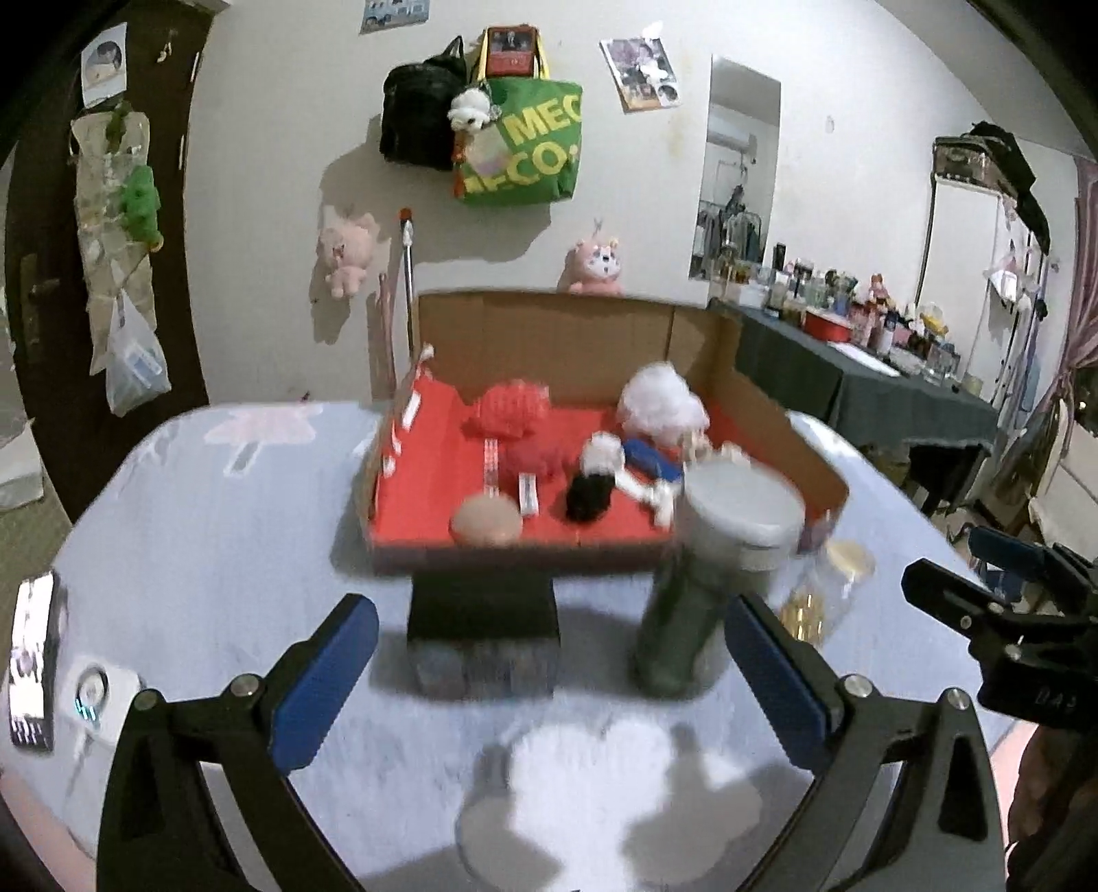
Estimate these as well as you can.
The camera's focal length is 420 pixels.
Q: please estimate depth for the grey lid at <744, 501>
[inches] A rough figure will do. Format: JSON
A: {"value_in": 6}
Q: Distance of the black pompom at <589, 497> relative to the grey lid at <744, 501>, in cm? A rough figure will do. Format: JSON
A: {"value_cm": 16}
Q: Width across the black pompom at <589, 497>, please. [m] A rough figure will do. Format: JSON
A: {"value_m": 0.04}
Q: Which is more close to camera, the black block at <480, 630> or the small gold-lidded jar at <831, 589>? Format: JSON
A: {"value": "black block"}
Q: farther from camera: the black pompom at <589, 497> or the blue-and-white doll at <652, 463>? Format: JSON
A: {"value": "blue-and-white doll"}
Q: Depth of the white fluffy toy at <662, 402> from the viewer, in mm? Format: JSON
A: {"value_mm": 416}
